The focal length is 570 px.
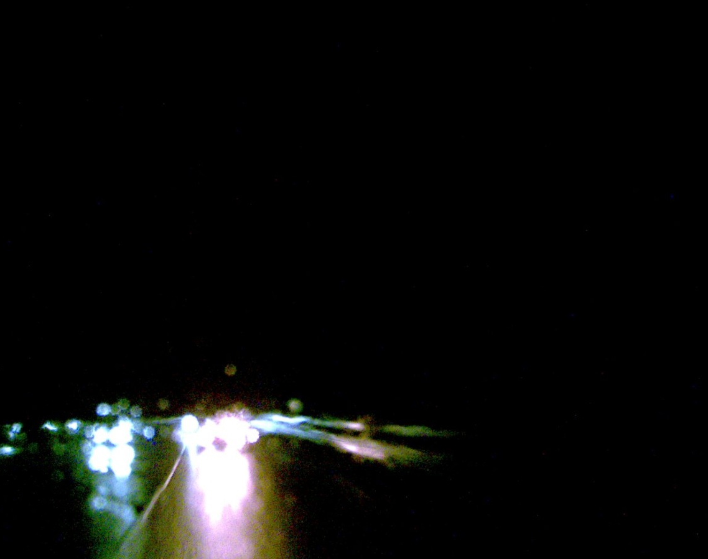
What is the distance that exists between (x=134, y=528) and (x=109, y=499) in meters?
3.49

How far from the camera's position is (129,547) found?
21.0 ft

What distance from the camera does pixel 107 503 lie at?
33.0 feet

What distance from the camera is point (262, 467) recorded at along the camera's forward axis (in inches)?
658

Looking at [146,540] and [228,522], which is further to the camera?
[228,522]

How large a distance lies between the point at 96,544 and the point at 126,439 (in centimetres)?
3013

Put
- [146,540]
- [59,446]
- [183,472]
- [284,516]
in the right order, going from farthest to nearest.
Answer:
[59,446] > [183,472] > [284,516] > [146,540]

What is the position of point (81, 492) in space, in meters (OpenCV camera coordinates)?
(-6.09, 4.70, 11.50)

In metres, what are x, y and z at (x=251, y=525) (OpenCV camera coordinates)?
(-1.42, 3.64, 8.06)

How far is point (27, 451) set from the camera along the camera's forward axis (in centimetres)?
2834

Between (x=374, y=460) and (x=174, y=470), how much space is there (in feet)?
21.2

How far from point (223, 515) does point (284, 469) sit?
7.37m

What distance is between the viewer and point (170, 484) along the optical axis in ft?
41.9

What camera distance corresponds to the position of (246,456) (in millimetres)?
20604

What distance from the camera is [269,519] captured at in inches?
339

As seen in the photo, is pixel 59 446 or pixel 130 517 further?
pixel 59 446

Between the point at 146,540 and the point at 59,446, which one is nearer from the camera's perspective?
the point at 146,540

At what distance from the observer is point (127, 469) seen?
16.8m

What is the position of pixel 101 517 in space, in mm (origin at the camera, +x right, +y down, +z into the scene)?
(-4176, 3921, 8506)

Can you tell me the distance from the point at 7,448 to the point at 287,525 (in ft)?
80.3

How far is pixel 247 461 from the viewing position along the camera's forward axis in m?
19.2

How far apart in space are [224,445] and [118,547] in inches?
790

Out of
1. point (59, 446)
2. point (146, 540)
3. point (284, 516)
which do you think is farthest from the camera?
point (59, 446)
